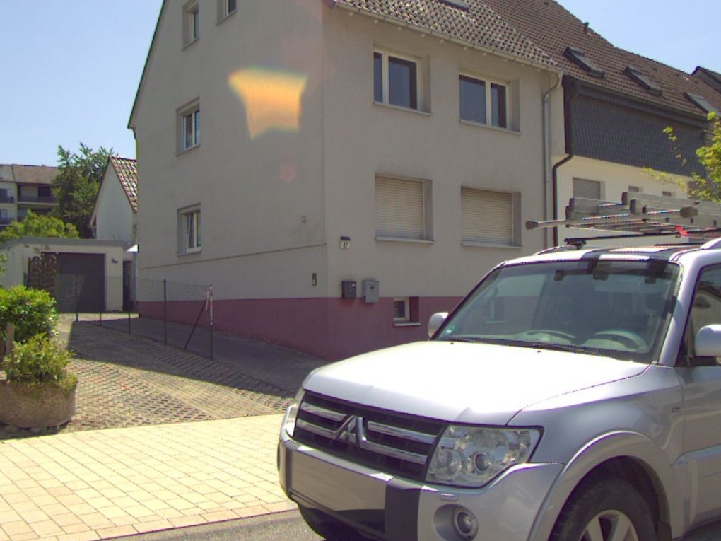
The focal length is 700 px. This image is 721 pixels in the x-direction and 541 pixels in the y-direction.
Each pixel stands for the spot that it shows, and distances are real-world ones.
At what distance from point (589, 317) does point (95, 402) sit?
5721 millimetres

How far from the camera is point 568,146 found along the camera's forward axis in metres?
18.6

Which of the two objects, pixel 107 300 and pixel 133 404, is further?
pixel 107 300

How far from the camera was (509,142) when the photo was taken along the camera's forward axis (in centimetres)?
1783

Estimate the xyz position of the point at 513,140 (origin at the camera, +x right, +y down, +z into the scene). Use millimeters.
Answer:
(3693, -3085, 17944)

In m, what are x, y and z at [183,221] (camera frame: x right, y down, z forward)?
(-5.02, -1.33, 19.21)

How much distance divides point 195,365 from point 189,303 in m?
7.23

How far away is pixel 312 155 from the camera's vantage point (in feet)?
45.8

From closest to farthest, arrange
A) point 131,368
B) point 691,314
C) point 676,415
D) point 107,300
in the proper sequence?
point 676,415
point 691,314
point 131,368
point 107,300

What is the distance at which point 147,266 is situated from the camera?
67.5 ft

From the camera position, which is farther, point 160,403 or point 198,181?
point 198,181

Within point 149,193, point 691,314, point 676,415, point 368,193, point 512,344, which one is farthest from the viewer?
point 149,193

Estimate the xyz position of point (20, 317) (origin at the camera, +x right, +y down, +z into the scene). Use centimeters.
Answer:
(-545, 72, 1053)

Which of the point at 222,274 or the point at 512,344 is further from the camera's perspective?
the point at 222,274

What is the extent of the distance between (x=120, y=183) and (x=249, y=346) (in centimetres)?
1740

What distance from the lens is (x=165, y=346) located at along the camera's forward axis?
43.0ft

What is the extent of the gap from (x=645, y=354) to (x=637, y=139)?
18501 millimetres

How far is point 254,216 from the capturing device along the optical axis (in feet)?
51.5

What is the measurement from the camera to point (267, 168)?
50.1 feet

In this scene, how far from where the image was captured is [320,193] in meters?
13.8

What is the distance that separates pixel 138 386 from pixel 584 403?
7.50m

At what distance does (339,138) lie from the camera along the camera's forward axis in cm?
1413

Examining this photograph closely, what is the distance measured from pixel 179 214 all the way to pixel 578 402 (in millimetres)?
17155
